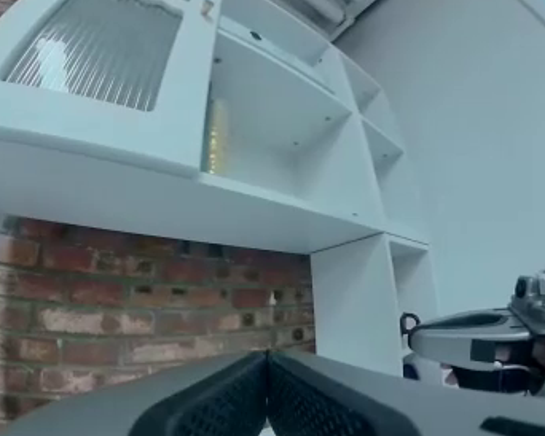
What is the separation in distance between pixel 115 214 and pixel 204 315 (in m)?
0.324

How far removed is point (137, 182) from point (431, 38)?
122.4cm

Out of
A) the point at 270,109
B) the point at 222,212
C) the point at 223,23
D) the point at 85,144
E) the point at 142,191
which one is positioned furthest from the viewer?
the point at 270,109

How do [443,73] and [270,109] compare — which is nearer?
[270,109]

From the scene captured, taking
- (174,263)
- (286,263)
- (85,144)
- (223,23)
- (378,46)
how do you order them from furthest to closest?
1. (378,46)
2. (286,263)
3. (174,263)
4. (223,23)
5. (85,144)

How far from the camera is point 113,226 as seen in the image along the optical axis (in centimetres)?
40.2

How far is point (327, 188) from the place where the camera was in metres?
0.655

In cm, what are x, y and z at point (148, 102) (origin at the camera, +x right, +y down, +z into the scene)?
(-14.5, -14.0, 25.6)

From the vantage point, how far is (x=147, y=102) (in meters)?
0.255

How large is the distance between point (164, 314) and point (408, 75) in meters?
1.210

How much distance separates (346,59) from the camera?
780 millimetres

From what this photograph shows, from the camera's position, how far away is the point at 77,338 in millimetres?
365

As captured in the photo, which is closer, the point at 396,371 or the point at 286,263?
the point at 396,371

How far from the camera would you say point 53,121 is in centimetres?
18.0

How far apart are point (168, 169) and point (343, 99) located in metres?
0.586

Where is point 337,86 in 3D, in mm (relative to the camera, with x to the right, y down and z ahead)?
(196, -401, 681)

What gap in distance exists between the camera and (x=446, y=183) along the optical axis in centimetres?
69.1

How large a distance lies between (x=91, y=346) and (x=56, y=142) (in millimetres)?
414

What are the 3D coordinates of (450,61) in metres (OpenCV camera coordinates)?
(0.681, -0.612, 0.729)

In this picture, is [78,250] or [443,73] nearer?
[78,250]

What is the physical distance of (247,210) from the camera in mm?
372

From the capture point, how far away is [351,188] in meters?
0.591

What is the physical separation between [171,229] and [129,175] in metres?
0.202
